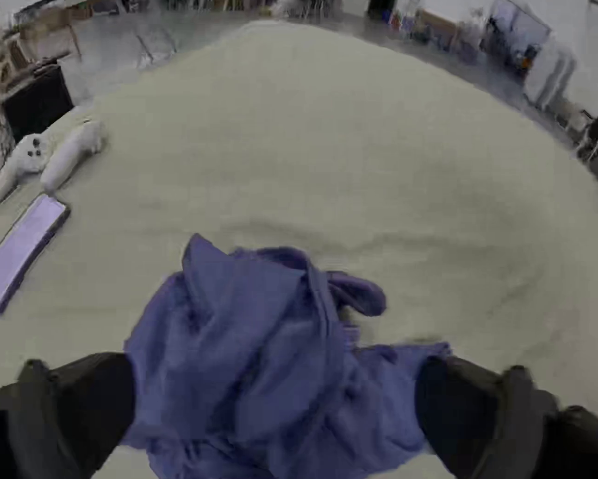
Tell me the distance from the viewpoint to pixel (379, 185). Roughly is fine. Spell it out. Three hundred forty-four millimetres
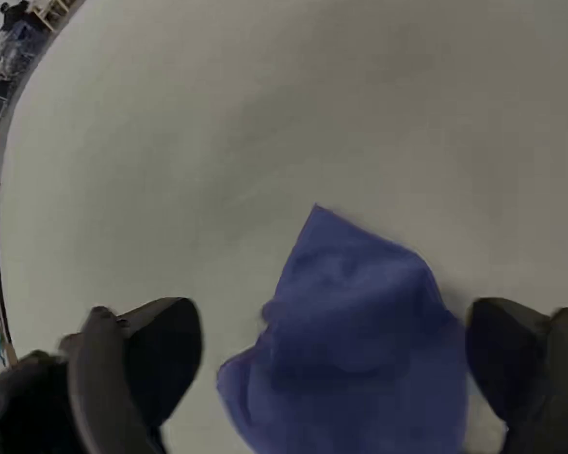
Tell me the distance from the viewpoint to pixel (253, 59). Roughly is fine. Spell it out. One hundred eighty-six millimetres
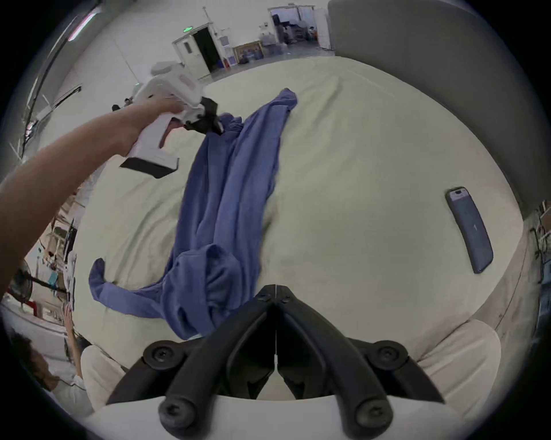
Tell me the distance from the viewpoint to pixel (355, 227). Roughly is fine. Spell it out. One hundred ninety-five millimetres
